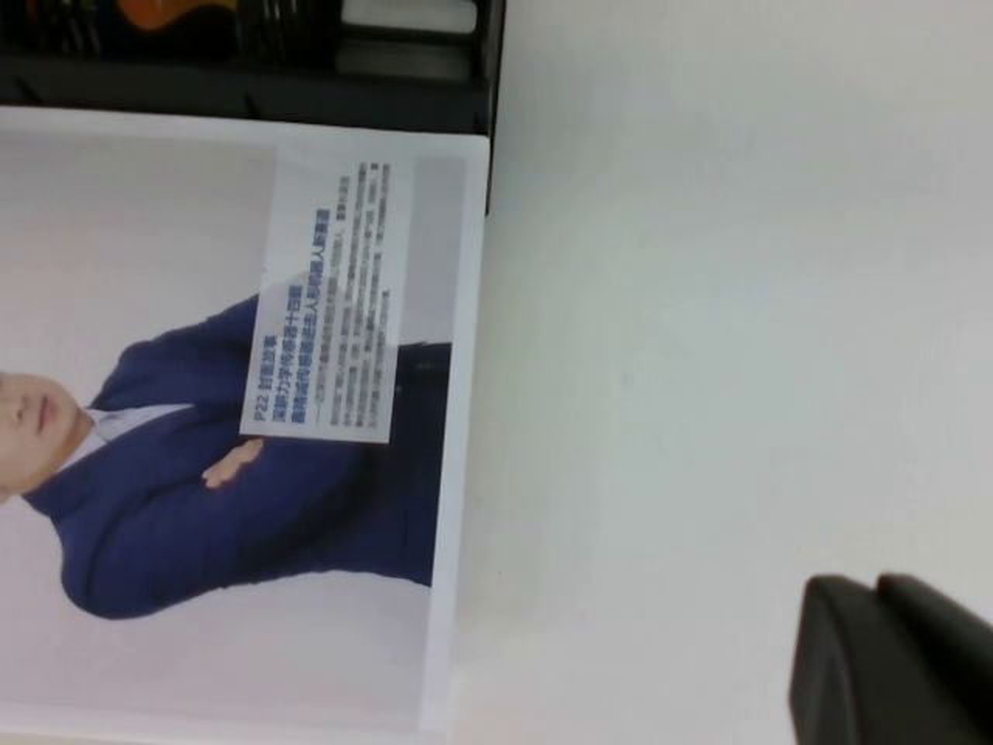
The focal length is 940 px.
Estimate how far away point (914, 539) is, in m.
0.38
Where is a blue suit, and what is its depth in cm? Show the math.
Location: (152, 539)
Edges: (225, 311), (255, 582)
Apparent size = √((255 − 225)² + (582 − 311)²) = 273 px
True size ≈ 9.6 cm
Distance from the camera = focal length × true size / apparent size = 940 × 9.6 / 273 = 33.1 cm
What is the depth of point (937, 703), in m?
0.09
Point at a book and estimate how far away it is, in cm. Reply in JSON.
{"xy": [239, 298], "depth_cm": 33.5}
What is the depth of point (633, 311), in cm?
40.3
